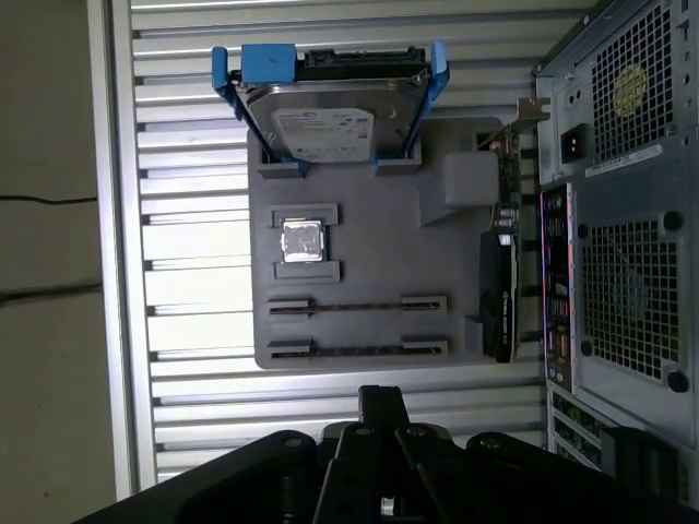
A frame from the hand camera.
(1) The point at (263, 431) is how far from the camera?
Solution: approx. 14.6 inches
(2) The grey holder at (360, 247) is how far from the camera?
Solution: approx. 14.3 inches
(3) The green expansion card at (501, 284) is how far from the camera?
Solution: approx. 11.5 inches
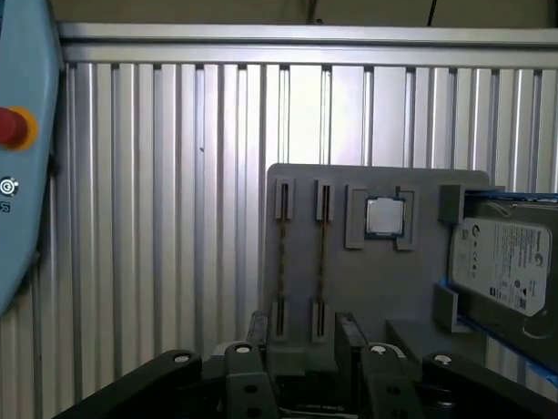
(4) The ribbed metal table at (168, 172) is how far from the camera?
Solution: approx. 13.4 inches
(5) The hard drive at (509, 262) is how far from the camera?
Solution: approx. 9.8 inches
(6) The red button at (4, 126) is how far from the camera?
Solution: approx. 11.1 inches
